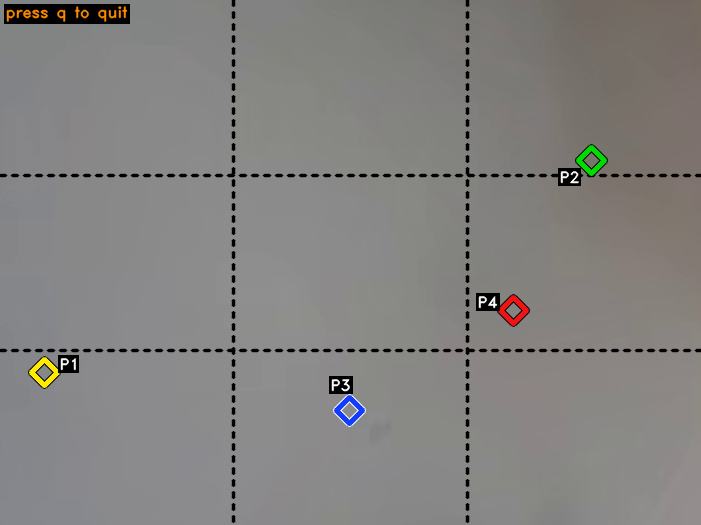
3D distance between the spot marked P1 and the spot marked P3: 4.1 centimeters.
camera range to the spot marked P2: 22.7 centimeters.
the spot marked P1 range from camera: 21.8 centimeters.
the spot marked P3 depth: 21.9 centimeters.
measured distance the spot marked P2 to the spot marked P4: 2.4 centimeters.
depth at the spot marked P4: 22.2 centimeters.
